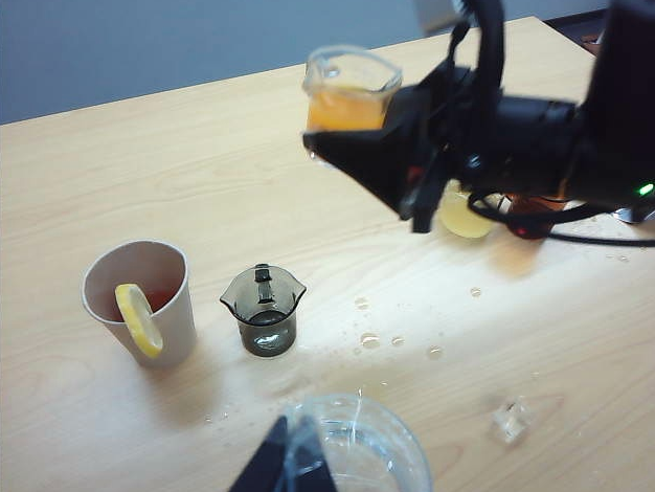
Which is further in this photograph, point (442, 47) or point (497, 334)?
point (442, 47)

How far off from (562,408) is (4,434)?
0.444 m

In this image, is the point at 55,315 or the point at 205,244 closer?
the point at 55,315

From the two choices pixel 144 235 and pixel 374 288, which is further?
pixel 144 235

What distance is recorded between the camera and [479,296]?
0.464 metres

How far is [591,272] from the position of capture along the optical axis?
486mm

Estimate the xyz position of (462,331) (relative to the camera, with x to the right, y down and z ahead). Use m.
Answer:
(0.126, 0.079, 0.438)

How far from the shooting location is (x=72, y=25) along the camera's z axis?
1.605 meters

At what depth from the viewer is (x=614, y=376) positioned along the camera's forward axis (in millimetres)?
412

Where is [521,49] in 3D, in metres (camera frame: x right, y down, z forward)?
(0.325, -0.328, 0.792)

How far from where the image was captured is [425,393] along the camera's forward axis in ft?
1.310

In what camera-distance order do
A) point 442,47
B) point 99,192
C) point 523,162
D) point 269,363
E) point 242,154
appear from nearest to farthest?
point 523,162 → point 269,363 → point 99,192 → point 242,154 → point 442,47

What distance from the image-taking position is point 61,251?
0.490 m

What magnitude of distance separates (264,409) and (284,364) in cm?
4.2

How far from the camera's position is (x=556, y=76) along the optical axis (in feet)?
2.412

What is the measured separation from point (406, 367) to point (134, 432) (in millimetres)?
225

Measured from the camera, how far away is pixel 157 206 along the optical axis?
1.753 ft

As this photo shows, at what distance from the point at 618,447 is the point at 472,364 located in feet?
0.411

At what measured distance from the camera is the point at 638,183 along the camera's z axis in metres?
0.237

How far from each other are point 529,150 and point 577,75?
607 mm

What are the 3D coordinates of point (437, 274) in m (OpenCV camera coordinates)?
(0.112, 0.029, 0.480)

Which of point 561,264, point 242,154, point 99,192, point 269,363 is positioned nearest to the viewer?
point 269,363

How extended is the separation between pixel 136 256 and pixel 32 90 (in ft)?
5.585
